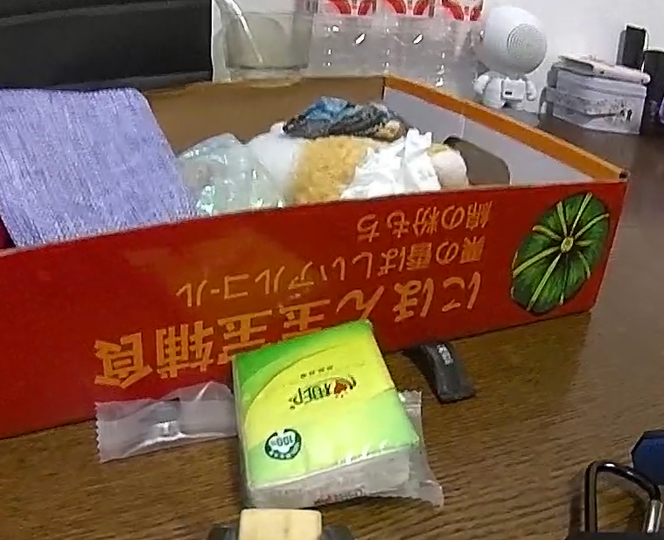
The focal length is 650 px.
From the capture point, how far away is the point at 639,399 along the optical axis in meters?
0.253

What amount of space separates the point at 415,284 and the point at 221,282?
80mm

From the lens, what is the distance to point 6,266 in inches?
6.94

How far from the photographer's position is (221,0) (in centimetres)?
61.1

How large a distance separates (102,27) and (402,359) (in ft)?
1.236

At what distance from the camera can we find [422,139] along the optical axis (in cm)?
30.5

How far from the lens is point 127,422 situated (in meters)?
0.209

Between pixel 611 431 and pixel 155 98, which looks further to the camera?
pixel 155 98

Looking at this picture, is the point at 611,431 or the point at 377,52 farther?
the point at 377,52

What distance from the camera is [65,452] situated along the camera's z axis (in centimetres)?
20.2

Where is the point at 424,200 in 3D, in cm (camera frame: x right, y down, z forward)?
(3.3, -2.5, 23.4)

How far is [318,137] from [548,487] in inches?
8.81

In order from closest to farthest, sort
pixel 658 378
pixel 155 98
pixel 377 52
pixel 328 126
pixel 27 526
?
pixel 27 526 < pixel 658 378 < pixel 328 126 < pixel 155 98 < pixel 377 52

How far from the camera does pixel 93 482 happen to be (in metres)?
0.190

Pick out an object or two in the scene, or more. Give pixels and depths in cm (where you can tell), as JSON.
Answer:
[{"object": "green tissue pack", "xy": [324, 417], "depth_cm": 18.8}, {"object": "purple cloth", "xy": [74, 164], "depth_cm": 26.1}, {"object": "red cardboard box", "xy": [195, 320], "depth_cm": 21.6}, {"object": "small dark packet", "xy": [446, 370], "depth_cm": 24.9}, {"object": "clear sachet", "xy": [160, 423]}]

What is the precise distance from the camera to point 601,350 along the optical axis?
0.934 ft

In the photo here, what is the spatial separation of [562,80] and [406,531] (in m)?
0.718

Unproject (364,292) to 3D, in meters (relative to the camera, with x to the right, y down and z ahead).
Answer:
(0.012, 0.008, 0.244)
